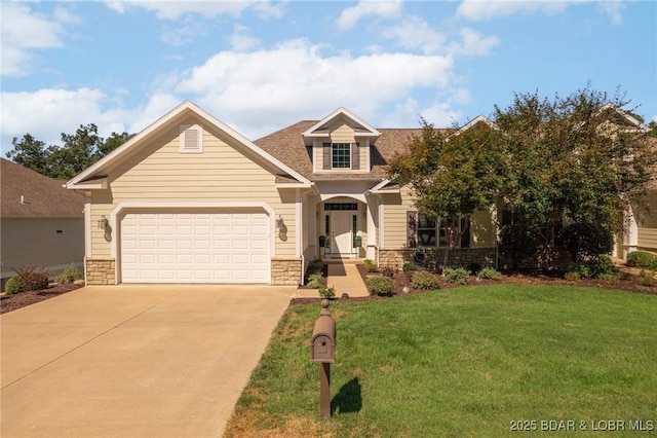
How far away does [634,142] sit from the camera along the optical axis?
44.2 ft

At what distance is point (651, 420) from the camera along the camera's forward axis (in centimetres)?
446

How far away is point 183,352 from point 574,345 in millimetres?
6443

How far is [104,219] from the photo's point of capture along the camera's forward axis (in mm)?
13055

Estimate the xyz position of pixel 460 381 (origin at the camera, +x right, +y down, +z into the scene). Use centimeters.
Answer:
(173, 213, 546)

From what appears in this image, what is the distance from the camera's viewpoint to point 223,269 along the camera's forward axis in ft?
43.3

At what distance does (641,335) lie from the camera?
7395mm

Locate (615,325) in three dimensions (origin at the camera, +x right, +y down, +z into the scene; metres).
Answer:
(5.57, 2.06, 8.09)

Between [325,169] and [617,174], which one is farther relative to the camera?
[325,169]

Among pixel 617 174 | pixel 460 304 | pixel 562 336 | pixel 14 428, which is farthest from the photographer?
pixel 617 174

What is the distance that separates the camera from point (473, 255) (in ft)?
53.9

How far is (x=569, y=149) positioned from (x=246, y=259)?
10.9 m

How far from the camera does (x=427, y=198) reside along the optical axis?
43.9 ft

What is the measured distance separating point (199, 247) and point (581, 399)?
11.0 m

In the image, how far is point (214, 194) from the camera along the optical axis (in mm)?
13102

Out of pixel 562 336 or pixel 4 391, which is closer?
pixel 4 391

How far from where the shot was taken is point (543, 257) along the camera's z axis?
50.2 ft

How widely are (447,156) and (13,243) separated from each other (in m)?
17.3

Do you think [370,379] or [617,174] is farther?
[617,174]

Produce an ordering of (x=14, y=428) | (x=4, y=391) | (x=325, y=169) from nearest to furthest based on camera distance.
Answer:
(x=14, y=428) < (x=4, y=391) < (x=325, y=169)

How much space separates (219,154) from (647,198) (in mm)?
17215

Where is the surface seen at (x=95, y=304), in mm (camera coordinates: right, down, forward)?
(-5995, 2210, 10742)

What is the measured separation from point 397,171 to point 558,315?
278 inches
